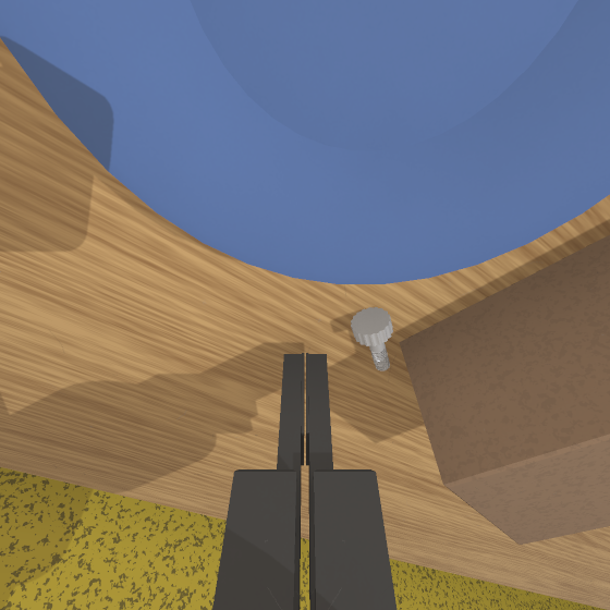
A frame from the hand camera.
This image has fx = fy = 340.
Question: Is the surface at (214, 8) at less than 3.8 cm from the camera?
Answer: no

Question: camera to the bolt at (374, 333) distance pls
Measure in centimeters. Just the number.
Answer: 11.6

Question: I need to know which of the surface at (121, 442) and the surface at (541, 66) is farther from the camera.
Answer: surface at (121, 442)

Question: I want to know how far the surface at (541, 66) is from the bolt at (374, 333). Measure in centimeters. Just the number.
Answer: 8.1

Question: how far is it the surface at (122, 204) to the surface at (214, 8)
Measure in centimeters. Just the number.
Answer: 5.7

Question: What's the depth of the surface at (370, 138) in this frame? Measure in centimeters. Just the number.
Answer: 8.7

